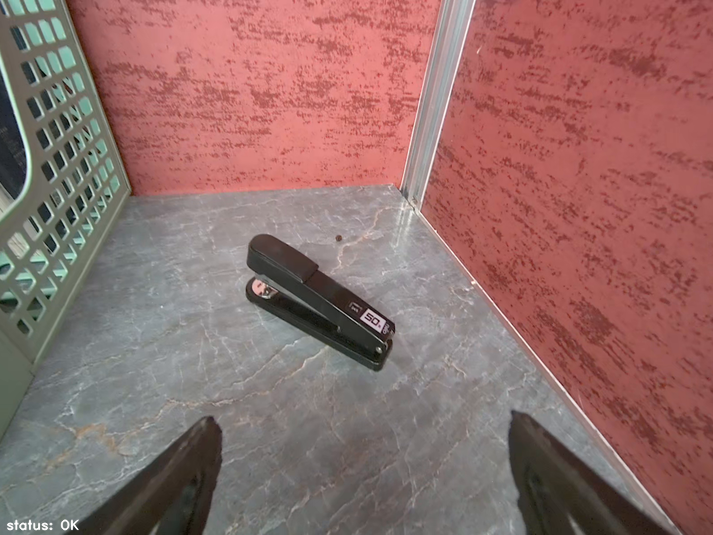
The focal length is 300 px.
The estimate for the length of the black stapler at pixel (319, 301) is 0.146 metres.
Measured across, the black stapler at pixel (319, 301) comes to 0.055 metres.
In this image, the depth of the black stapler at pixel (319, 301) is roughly 0.253 metres.
